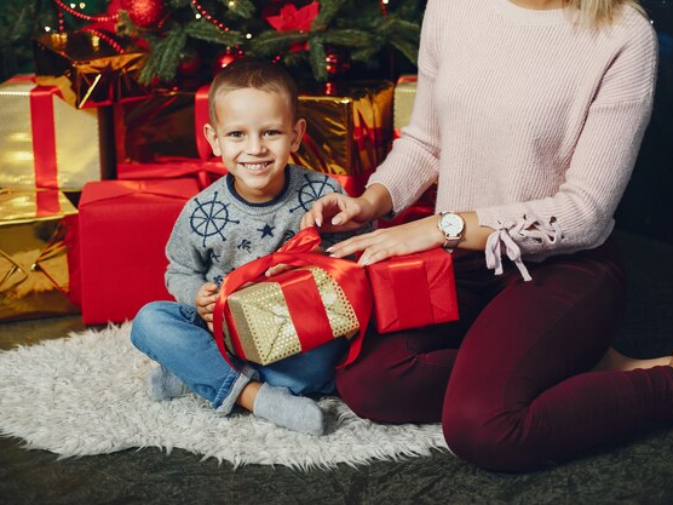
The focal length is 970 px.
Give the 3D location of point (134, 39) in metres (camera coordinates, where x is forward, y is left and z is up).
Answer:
(2.51, 0.52, 0.55)

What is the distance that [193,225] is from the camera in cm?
195

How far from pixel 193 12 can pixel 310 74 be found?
0.36 meters

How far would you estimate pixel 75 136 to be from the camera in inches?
99.3

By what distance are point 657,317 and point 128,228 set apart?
1.34 metres

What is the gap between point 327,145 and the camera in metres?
2.43

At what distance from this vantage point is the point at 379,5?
2551mm

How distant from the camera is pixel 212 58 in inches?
102

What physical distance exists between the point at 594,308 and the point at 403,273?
358mm

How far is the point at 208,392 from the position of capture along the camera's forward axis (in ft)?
6.21

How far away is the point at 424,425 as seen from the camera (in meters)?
1.86

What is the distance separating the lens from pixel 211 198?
197 cm

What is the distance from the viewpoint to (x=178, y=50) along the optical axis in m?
2.38

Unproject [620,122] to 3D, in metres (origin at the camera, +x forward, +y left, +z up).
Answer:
(1.77, -0.52, 0.24)

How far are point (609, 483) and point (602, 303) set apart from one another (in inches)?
12.8

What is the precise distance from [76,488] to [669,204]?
6.80 feet

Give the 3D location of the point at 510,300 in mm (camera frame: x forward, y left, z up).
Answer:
(1790, -321, -90)

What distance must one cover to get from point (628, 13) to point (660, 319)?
0.93 m
